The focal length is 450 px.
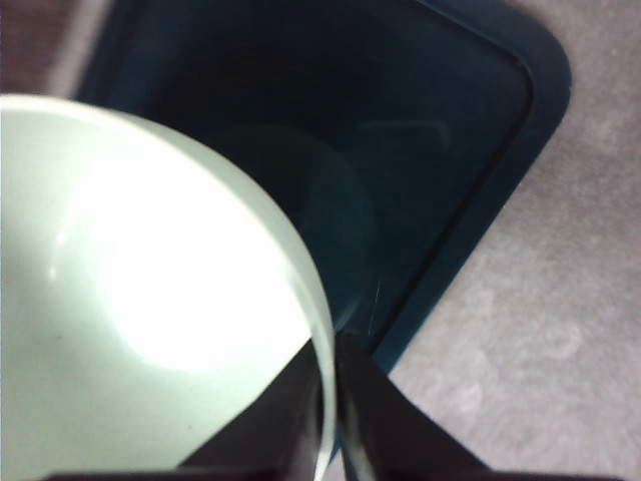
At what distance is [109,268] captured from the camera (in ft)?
0.508

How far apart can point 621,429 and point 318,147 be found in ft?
0.515

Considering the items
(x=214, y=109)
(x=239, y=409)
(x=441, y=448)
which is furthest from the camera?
(x=214, y=109)

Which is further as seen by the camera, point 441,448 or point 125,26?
point 125,26

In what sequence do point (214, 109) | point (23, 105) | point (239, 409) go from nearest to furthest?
point (23, 105), point (239, 409), point (214, 109)

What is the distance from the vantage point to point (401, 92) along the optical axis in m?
0.158

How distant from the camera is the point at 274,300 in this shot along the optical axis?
0.143 meters

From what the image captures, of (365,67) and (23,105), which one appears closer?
(23,105)

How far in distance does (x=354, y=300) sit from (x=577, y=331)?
0.272ft

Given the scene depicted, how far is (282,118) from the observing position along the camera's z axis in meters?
0.166

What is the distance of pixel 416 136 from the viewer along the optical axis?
160 millimetres

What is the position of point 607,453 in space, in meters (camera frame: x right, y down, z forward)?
(0.108, 0.083, 0.176)

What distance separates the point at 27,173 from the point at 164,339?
6.9 cm

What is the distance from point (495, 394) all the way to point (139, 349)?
13.5 cm

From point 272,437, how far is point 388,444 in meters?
0.019

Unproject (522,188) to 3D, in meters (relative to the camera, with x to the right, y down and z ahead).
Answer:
(0.068, -0.018, 0.161)

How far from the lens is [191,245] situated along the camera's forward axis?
0.489ft

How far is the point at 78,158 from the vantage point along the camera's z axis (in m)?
0.128

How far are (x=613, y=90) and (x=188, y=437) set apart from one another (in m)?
0.181

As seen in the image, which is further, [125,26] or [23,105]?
[125,26]

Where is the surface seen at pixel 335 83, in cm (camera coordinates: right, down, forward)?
(0.2, -5.5, 16.1)

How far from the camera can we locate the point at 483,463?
6.9 centimetres

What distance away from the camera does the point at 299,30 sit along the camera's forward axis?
0.160 metres
